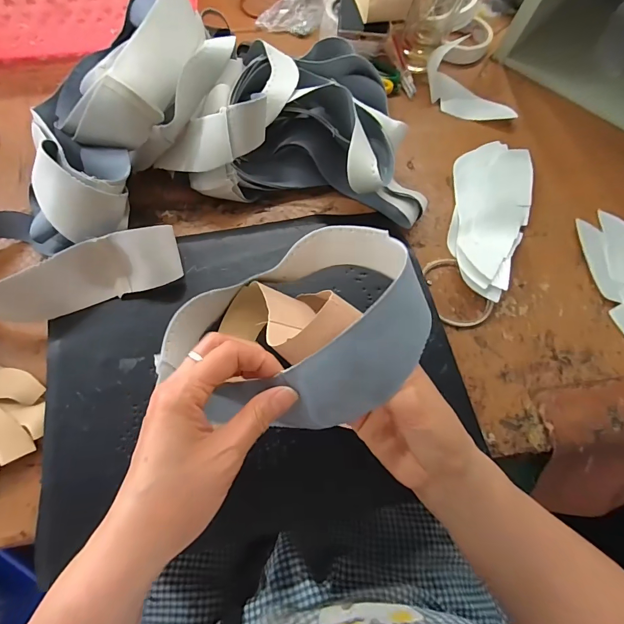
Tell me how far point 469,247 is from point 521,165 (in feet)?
0.561

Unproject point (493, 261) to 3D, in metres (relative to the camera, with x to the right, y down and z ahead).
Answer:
(0.202, -0.061, 0.444)

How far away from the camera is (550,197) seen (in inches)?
20.32

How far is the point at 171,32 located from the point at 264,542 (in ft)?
1.917

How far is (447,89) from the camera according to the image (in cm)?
55.8

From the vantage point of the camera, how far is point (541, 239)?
501 millimetres

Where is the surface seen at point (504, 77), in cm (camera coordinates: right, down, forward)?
(30.0, -37.5, 59.4)

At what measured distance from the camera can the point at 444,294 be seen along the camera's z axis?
0.461 metres

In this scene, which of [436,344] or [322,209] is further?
[322,209]

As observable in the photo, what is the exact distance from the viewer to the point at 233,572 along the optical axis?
39.7 cm

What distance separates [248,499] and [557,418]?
0.335m

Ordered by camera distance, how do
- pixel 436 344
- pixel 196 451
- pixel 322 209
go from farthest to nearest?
pixel 322 209, pixel 436 344, pixel 196 451

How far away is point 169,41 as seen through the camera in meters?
0.389

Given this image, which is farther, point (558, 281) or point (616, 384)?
point (558, 281)

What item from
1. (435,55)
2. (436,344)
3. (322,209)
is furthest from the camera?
(435,55)

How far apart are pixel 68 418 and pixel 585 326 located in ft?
1.856

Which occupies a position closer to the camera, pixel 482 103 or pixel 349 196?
pixel 349 196

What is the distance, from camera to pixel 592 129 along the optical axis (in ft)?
1.838

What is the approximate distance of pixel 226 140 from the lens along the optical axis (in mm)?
373

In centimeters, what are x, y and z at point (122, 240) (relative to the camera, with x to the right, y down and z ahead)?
(-19.7, -7.5, 35.7)

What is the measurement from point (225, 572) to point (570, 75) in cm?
87.9

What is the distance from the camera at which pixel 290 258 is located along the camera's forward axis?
0.366 m

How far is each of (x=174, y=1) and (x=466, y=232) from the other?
450 mm
